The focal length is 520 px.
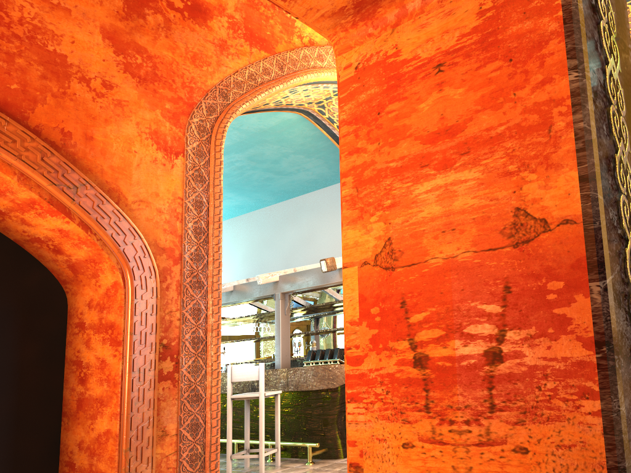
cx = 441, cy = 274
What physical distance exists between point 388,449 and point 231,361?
9.46 m

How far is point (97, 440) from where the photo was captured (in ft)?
11.4

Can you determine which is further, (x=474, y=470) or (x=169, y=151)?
(x=169, y=151)

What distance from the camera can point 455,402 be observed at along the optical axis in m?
1.88

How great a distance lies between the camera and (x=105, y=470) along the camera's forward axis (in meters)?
3.38

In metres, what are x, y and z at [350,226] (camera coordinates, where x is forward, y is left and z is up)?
(2.26, 0.40, 0.20)

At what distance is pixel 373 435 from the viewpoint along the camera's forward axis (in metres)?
2.07

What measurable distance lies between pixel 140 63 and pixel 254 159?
14.3 ft

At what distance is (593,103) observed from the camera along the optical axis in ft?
5.81

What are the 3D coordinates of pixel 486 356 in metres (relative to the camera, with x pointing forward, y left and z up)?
(1.83, -0.16, -0.29)

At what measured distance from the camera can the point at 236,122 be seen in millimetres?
6841

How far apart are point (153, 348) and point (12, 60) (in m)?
1.94

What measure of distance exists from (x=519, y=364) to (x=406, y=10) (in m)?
1.52

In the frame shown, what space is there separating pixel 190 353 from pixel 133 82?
78.0 inches

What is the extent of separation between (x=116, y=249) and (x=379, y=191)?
2.28m

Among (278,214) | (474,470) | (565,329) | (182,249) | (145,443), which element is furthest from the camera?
(278,214)

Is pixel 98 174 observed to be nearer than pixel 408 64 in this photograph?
No

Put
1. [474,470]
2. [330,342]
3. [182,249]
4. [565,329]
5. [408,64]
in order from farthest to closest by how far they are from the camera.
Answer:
[330,342], [182,249], [408,64], [474,470], [565,329]

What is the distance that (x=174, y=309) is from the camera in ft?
12.3

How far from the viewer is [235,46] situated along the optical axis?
4502mm

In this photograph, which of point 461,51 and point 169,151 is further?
point 169,151

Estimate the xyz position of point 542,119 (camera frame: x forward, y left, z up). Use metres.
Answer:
(1.80, -0.34, 0.53)

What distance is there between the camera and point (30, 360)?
368 cm
